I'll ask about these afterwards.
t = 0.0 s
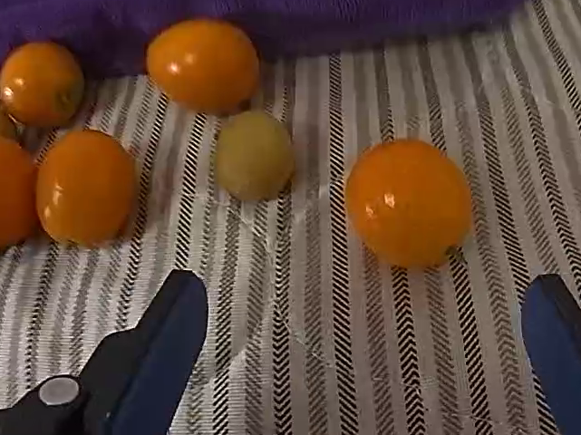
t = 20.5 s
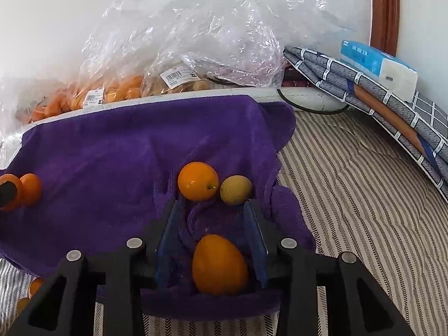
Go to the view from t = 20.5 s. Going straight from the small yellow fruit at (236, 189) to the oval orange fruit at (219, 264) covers 0.060 m.
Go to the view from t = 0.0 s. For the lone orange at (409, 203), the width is 0.032 m.
